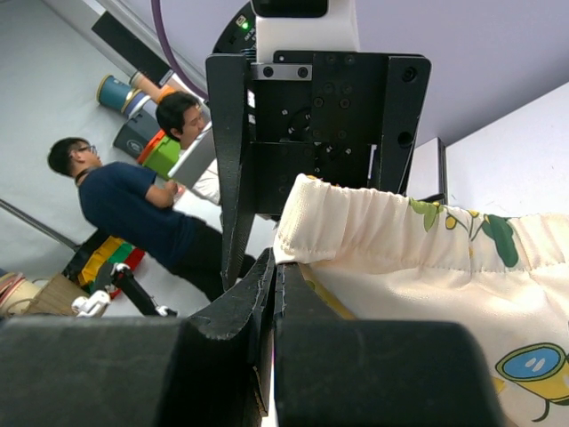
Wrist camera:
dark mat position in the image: not in the image
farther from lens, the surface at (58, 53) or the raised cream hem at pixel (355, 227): the surface at (58, 53)
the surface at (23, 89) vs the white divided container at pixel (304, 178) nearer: no white divided container visible
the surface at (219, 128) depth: 0.6 feet
